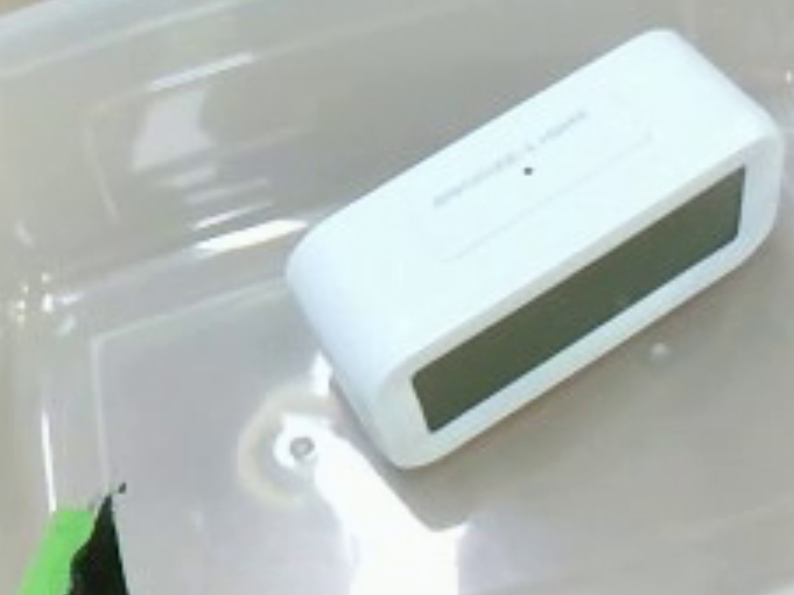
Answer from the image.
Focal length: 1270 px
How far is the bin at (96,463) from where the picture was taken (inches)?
Estimated at 14.9 in.
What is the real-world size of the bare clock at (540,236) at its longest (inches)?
It comes to about 5.2 in.
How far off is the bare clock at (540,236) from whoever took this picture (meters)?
0.320 m from the camera.
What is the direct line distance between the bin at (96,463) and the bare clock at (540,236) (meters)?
About 0.159 m.
